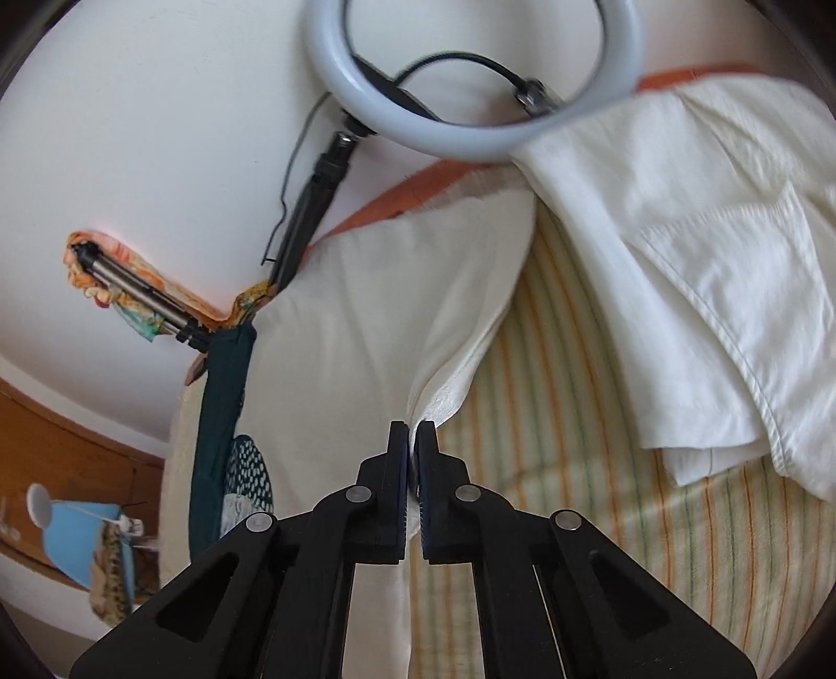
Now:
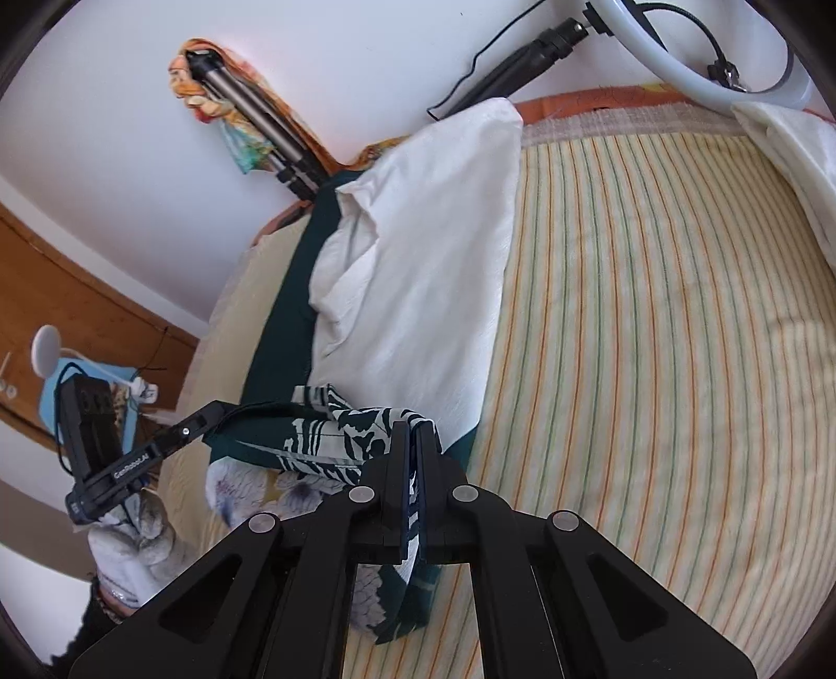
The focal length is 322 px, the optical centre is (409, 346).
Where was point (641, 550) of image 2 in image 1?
hidden
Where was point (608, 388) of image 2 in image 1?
hidden
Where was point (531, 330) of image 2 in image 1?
hidden
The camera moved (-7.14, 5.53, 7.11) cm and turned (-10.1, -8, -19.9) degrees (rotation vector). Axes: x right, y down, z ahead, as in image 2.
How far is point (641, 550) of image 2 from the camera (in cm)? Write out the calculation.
Same point in image 1: hidden, so can't triangulate
Depth ≈ 8.2 cm
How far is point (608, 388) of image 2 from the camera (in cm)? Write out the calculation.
Same point in image 1: hidden, so can't triangulate
Depth ≈ 12.0 cm
